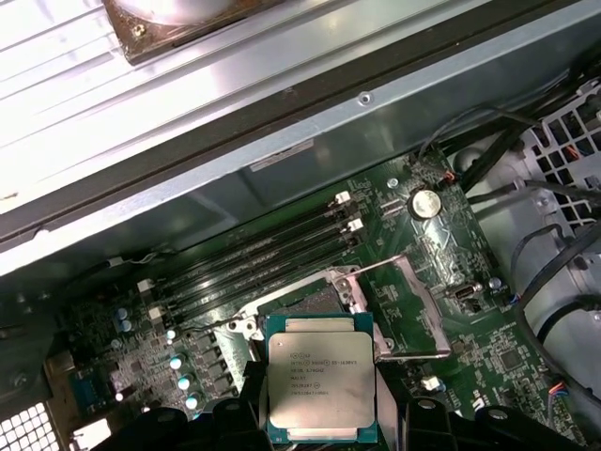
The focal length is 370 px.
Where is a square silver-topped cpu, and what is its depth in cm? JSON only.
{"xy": [320, 371], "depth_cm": 14.5}
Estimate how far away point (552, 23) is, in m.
0.122
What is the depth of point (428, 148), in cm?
26.5
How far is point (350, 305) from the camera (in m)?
0.256
